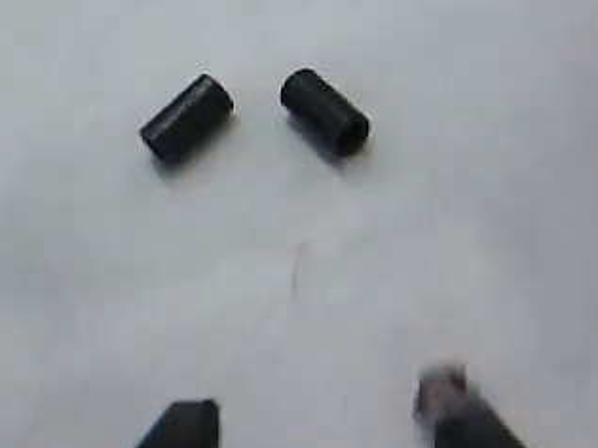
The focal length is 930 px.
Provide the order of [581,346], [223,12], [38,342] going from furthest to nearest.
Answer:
[223,12] → [38,342] → [581,346]

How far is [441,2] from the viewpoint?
35.4cm

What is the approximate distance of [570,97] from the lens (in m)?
0.319

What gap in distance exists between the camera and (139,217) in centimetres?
33.1

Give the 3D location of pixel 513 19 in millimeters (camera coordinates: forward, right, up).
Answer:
(342, 79, 75)

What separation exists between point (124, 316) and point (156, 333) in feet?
0.046

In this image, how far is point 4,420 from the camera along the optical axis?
30.1 centimetres

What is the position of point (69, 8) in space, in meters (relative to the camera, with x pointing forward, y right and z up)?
(0.395, -0.096, 0.091)

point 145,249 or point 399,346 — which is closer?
point 399,346

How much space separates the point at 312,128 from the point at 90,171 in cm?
8.5

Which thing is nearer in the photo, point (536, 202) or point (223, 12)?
point (536, 202)

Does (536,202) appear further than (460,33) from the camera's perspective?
No

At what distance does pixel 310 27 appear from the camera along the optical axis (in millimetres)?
361

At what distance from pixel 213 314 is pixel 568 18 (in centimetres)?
16.7

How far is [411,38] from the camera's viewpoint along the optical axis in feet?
1.142

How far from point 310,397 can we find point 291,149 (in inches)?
3.71

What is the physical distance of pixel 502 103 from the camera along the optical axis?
1.063 feet

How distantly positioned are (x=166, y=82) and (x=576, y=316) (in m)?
0.179

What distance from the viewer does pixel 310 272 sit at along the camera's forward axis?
305 mm

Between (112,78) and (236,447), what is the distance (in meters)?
0.162

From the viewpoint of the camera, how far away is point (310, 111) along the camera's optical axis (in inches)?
12.86

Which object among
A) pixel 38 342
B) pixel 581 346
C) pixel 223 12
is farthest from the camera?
pixel 223 12

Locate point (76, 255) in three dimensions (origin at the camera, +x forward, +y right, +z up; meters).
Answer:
(0.328, -0.078, -0.011)
